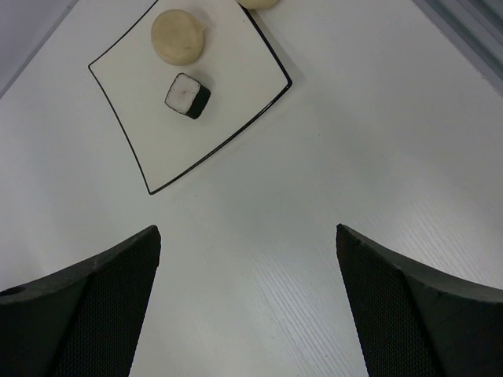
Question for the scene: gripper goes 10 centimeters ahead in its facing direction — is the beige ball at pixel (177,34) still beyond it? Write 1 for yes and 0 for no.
1
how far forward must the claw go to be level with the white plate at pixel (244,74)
24.4 centimeters.
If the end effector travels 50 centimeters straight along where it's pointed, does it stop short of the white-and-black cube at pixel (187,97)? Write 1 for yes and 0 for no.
0
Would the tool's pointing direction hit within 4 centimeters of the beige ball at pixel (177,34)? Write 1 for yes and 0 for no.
0
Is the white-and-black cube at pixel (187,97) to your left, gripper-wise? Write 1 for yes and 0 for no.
1
